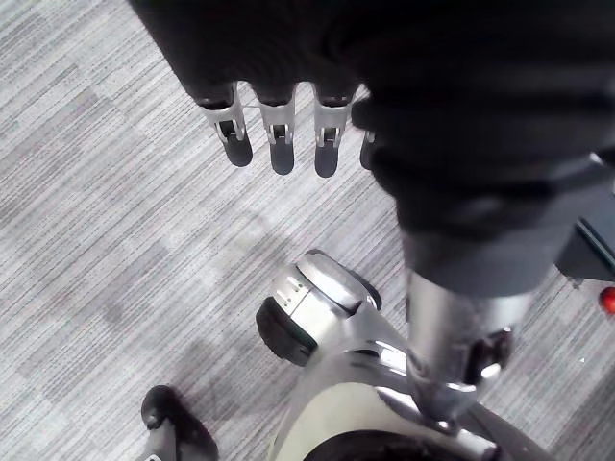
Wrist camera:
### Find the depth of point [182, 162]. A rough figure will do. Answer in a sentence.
In camera coordinates, point [182, 162] has a depth of 0.58 m.

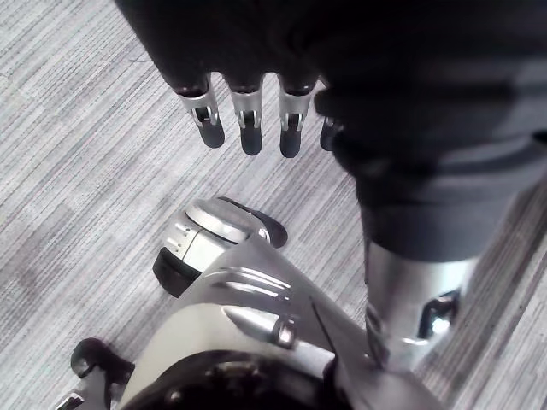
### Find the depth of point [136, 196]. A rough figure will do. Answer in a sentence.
In camera coordinates, point [136, 196] has a depth of 0.53 m.

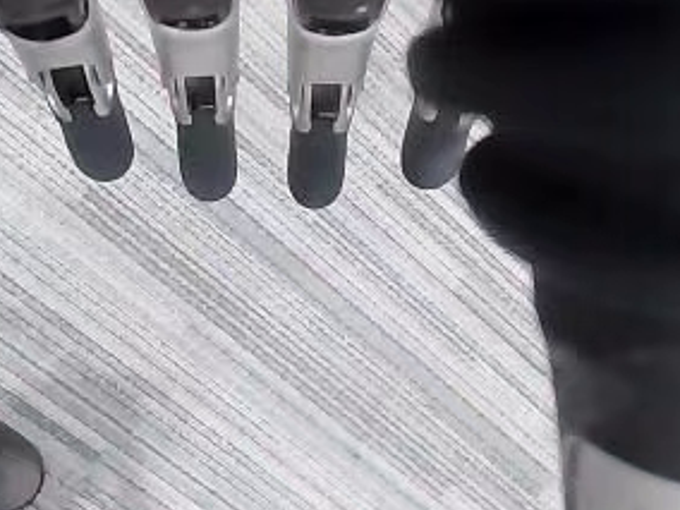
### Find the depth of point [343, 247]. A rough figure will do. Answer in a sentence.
In camera coordinates, point [343, 247] has a depth of 0.66 m.

